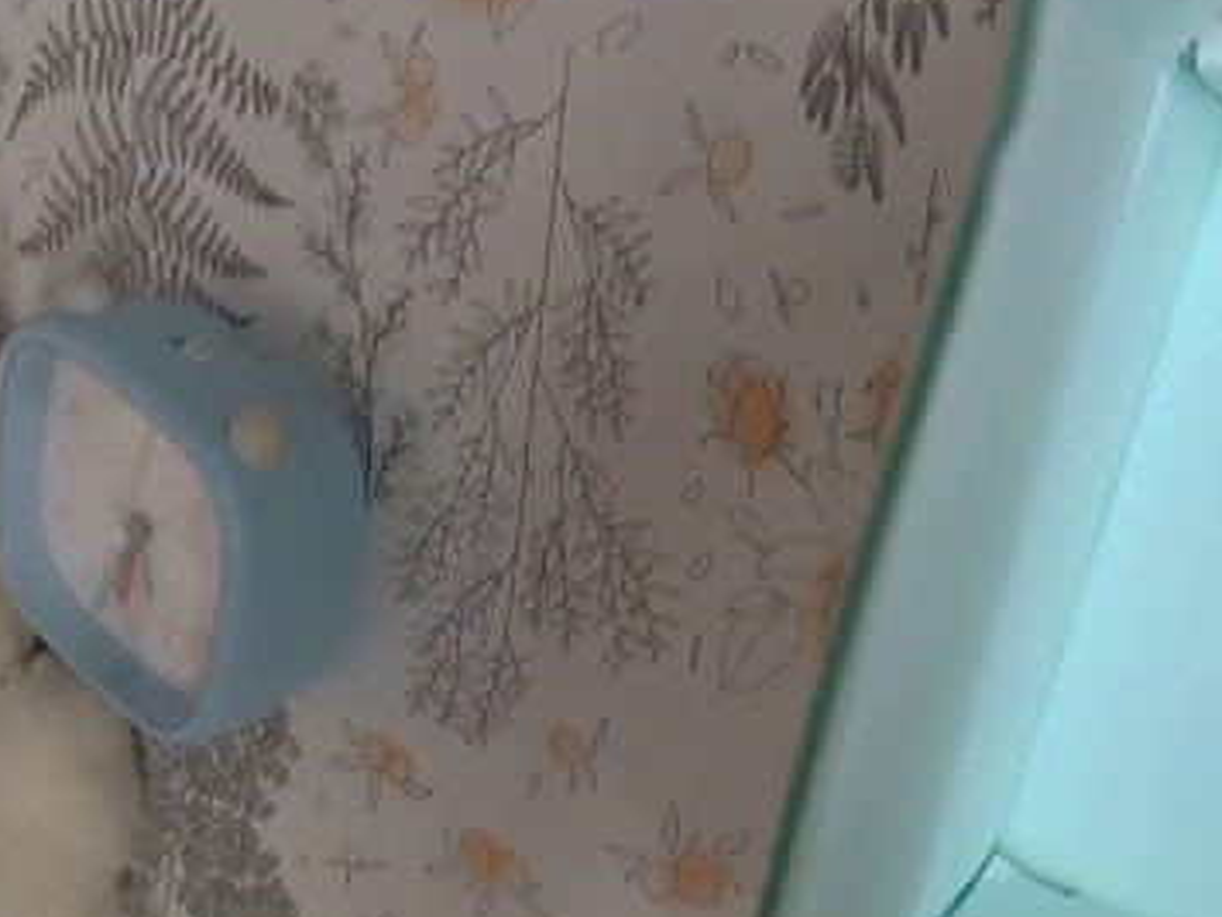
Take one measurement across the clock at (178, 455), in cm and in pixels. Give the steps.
Actual size: about 10.1 cm
Edge pixels: (178, 300), (178, 740)
Size in the image = 740 - 300 = 440 px
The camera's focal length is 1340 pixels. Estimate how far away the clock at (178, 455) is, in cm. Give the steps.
Depth = focal length * actual size / size in the image = 1340 * 10.1 / 440 = 30.8 cm
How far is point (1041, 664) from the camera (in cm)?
24.1
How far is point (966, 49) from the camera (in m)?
0.23
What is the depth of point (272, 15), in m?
0.30
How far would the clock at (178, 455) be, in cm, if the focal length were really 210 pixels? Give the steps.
Depth = focal length * actual size / size in the image = 210 * 10.1 / 440 = 4.8 cm
